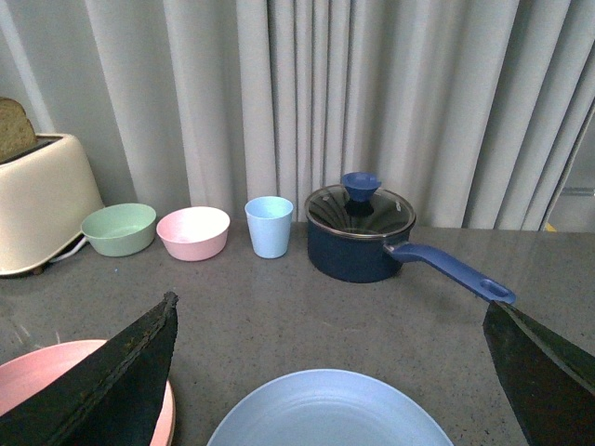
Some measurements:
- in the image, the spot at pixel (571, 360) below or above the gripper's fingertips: Below
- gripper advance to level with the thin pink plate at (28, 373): 174 mm
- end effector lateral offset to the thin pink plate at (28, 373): Left 285 mm
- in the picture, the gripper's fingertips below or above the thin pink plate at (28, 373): Above
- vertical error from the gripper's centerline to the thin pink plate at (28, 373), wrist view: Down 249 mm
